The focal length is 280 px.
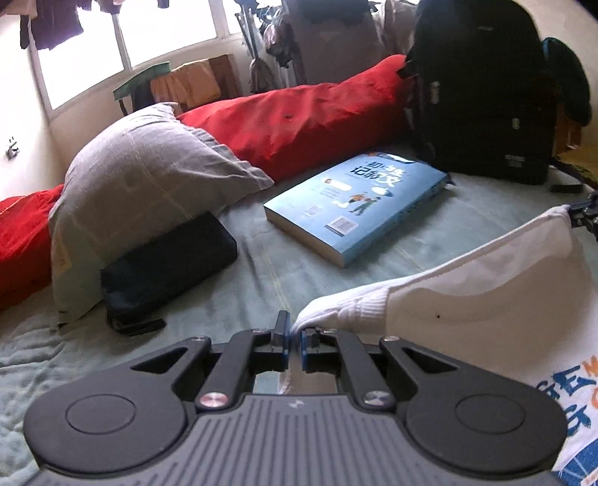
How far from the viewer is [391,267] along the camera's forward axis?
31.1 cm

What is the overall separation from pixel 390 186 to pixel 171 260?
1.118ft

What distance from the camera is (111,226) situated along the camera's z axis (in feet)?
1.200

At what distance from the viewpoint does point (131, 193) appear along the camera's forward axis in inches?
14.97

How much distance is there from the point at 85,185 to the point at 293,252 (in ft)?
1.331

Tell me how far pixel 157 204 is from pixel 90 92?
81.24 inches

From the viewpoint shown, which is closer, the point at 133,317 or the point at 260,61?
the point at 133,317

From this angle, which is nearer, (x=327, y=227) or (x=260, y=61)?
(x=327, y=227)

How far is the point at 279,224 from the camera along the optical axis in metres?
0.426

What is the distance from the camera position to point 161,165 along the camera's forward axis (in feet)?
1.306

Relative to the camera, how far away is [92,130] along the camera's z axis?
157.0 cm

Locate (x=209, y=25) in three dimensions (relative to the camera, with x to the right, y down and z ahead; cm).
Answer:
(-66.9, -176.9, 154.9)

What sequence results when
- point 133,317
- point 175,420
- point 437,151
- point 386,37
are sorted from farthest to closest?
point 386,37
point 437,151
point 133,317
point 175,420

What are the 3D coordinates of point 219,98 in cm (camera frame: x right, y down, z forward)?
(-43.5, -87.6, 137.6)

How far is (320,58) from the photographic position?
4.360 feet

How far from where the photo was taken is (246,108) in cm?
68.5

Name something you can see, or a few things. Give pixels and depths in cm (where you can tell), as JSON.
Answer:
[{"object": "white shirt", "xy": [486, 299]}, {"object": "pale green bed", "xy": [262, 284], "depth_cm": 33.6}]

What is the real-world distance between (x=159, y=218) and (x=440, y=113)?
528mm
